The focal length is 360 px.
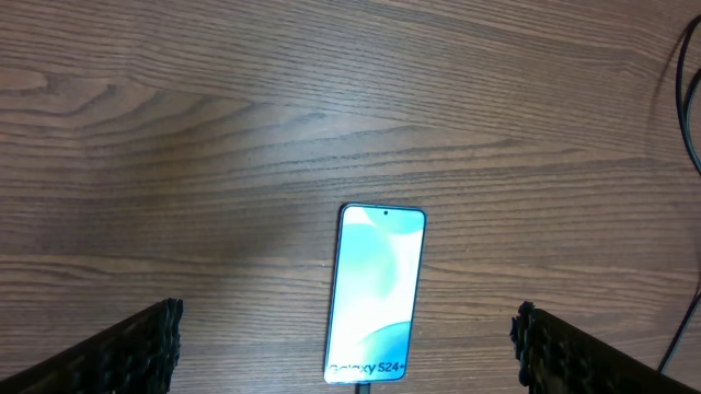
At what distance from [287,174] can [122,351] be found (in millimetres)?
215

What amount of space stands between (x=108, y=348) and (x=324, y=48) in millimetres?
254

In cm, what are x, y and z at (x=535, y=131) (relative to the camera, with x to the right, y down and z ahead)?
(17.3, -6.2, 33.3)

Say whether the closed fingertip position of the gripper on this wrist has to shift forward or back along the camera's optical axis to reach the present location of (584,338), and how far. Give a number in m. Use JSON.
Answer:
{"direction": "back", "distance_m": 0.020}

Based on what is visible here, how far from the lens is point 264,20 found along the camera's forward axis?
261 mm

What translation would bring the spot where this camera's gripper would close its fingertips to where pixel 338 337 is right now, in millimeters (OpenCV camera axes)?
(-10, 85, 207)

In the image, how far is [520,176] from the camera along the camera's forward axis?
0.335 metres

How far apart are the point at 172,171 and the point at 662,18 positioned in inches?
18.81

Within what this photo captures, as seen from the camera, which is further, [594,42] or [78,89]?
[594,42]

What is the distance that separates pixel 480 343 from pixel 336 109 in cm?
26.4

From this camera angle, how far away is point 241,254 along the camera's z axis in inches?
11.01

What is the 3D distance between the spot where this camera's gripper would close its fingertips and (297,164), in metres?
0.200

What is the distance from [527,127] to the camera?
1.083 feet

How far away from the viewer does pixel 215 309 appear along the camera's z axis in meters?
0.280

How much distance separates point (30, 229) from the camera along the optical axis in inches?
9.49

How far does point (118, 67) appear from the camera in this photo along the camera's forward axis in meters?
0.241

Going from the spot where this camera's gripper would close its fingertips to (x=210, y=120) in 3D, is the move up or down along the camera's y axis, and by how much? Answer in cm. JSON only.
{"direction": "up", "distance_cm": 9.0}

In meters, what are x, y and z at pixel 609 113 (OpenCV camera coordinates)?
(0.258, -0.085, 0.352)

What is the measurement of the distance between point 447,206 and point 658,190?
25.7cm

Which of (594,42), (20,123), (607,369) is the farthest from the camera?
(594,42)

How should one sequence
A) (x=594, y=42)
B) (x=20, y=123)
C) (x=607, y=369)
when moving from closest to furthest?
(x=607, y=369) < (x=20, y=123) < (x=594, y=42)

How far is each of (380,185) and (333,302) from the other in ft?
0.348

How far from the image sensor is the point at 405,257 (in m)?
0.307

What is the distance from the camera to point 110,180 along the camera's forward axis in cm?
24.9

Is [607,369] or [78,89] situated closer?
[607,369]

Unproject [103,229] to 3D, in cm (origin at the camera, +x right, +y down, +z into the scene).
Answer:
(-17.7, 2.2, 25.2)

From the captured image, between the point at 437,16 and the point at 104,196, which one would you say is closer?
the point at 104,196
